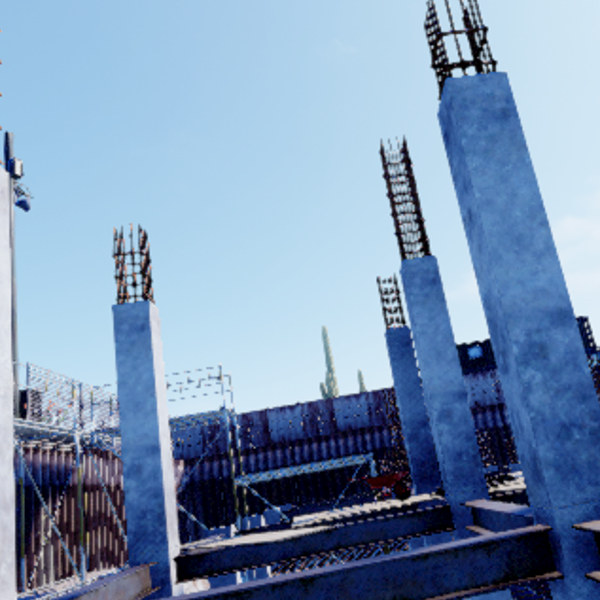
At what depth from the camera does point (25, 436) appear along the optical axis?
17.2 metres

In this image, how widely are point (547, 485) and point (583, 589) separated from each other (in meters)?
0.79

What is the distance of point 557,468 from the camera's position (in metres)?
4.63

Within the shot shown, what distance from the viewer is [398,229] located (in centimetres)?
1091

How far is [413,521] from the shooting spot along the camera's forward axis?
9.51 meters

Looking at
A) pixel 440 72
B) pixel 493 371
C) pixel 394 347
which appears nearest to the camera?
pixel 440 72

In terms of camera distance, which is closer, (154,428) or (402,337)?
(154,428)

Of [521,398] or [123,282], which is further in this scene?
[123,282]

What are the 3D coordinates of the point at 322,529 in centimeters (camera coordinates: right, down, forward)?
(41, 352, 925)

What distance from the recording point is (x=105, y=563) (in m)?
21.9

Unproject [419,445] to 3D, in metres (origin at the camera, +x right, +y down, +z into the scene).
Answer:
(2.96, 3.55, 14.37)

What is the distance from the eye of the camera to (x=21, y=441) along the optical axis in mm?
17577

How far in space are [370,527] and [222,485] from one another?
25561 millimetres

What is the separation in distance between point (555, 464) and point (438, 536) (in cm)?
1010

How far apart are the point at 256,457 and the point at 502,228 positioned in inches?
1199

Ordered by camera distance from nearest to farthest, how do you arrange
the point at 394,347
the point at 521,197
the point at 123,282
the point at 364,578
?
the point at 364,578
the point at 521,197
the point at 123,282
the point at 394,347

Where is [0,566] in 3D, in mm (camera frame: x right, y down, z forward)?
(-2353, 2154, 5176)

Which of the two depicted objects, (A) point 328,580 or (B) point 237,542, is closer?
(A) point 328,580

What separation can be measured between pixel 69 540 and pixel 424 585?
17773 mm

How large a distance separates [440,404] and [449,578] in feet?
16.9

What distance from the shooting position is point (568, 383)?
189 inches

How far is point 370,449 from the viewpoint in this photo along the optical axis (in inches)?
1316

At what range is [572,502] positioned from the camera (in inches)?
179
